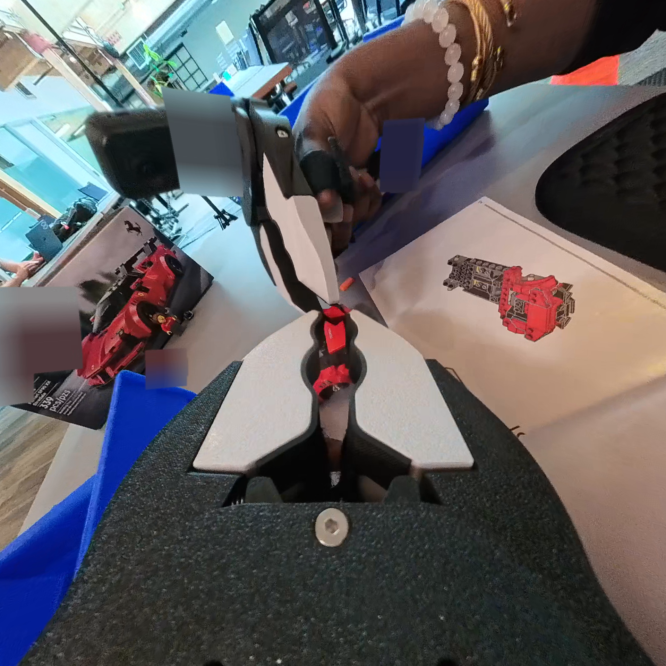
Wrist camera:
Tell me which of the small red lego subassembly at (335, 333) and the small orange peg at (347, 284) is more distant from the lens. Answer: the small orange peg
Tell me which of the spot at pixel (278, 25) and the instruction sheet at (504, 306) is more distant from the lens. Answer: the spot at pixel (278, 25)
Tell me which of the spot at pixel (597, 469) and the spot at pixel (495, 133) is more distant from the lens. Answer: the spot at pixel (495, 133)
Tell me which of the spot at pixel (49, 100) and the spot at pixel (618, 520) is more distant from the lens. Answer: the spot at pixel (49, 100)
